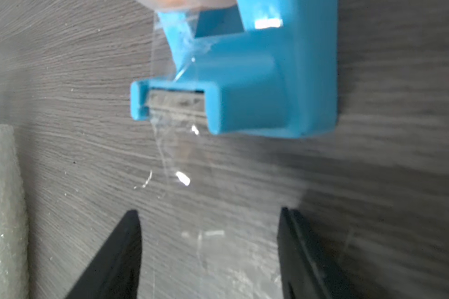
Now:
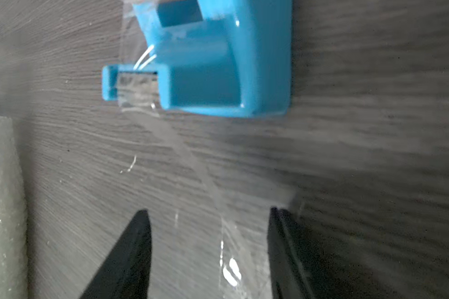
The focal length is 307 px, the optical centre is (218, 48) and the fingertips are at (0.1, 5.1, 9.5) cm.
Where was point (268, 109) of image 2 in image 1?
[316, 129]
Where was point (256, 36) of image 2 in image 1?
[305, 50]
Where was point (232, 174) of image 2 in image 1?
[265, 195]
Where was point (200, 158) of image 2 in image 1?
[227, 177]
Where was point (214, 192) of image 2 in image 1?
[242, 214]
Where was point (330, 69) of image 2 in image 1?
[384, 85]
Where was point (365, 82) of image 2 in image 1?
[428, 101]
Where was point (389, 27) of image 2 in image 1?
out of view
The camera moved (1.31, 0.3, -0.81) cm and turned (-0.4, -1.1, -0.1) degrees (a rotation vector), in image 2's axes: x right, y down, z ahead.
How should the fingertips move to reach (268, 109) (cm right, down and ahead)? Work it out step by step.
Match in image 1: (316, 129)
Lens distortion: small
Without the rotation = (316, 129) rotated by (0.4, 1.1, 0.1) degrees = (322, 127)
Disparity in x = 322 - 268 = 54 px
Pixels from centre = 322 - 218 = 104 px
Depth = (focal length · move right - pixels from centre · move ahead) / disparity = (307 · 1.31 - 104 · (-0.81)) / 54 = (402.17 - (-84.24)) / 54 = 486.41 / 54 = 9.0 cm
Right of the camera = (x - centre x) · depth / focal length = (268 - 218) · 9.0 / 307 = 1.5 cm
Down from the camera = (y - centre y) · depth / focal length = (109 - 48) · 9.0 / 307 = 1.8 cm
Offset = (right, down, depth) - fingertips = (1.5, 1.8, 9.0) - (0.1, 5.1, 9.5) = (1.4, -3.3, -0.5) cm
Between the fingers? no
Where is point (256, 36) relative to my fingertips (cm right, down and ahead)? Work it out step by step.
Match in image 1: (305, 50)
Lens distortion: small
Without the rotation = (305, 50) rotated by (0.4, 1.1, 0.1) degrees = (311, 48)
Disparity in x = 311 - 256 = 55 px
Pixels from centre = 311 - 218 = 93 px
Depth = (focal length · move right - pixels from centre · move ahead) / disparity = (307 · 1.31 - 93 · (-0.81)) / 55 = (402.17 - (-75.33)) / 55 = 477.5 / 55 = 8.7 cm
Right of the camera = (x - centre x) · depth / focal length = (256 - 218) · 8.7 / 307 = 1.1 cm
Down from the camera = (y - centre y) · depth / focal length = (36 - 48) · 8.7 / 307 = -0.3 cm
Offset = (right, down, depth) - fingertips = (1.1, -0.3, 8.7) - (0.1, 5.1, 9.5) = (1.0, -5.4, -0.8) cm
Between the fingers? no
